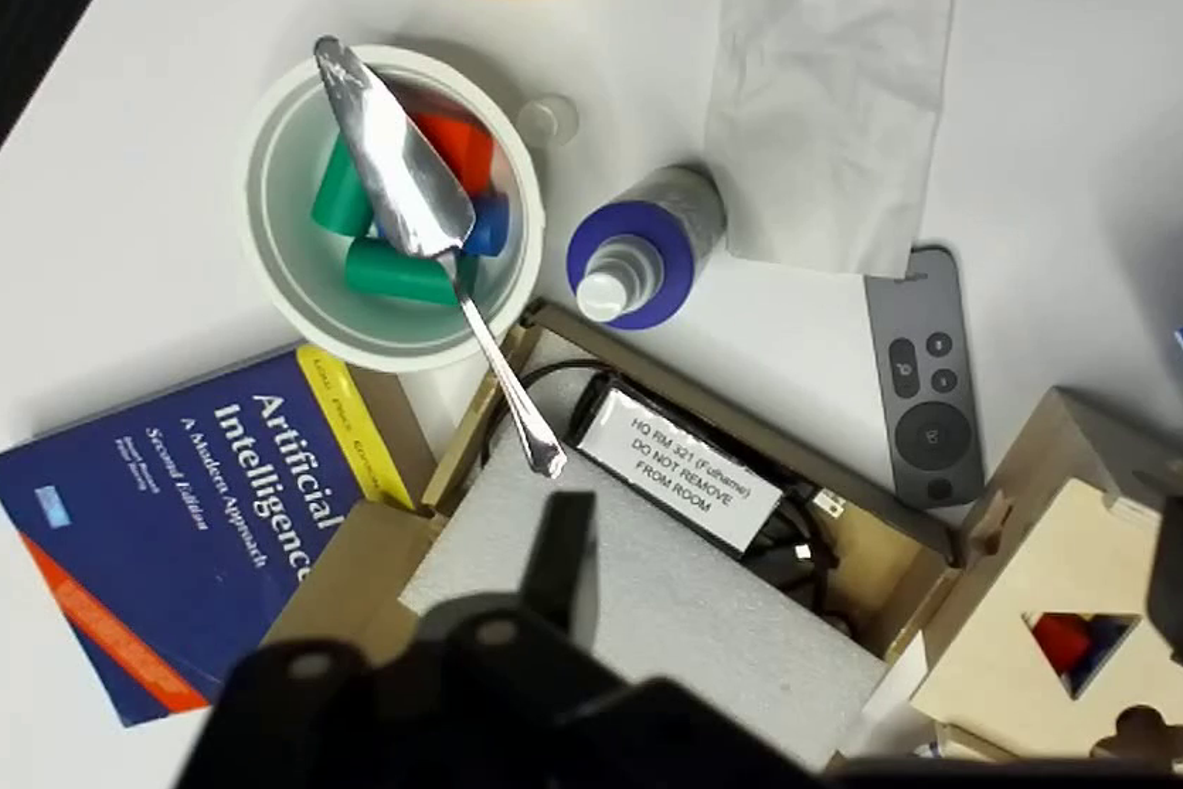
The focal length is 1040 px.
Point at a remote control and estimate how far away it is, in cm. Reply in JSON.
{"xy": [928, 378], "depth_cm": 53.5}
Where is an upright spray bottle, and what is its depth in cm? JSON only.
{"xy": [659, 245], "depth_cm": 39.7}
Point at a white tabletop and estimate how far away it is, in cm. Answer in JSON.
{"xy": [1078, 51], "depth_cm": 47.9}
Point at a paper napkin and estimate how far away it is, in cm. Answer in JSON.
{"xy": [839, 80], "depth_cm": 49.7}
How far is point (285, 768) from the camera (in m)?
0.09
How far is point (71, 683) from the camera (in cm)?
68.7
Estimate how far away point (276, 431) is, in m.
0.56
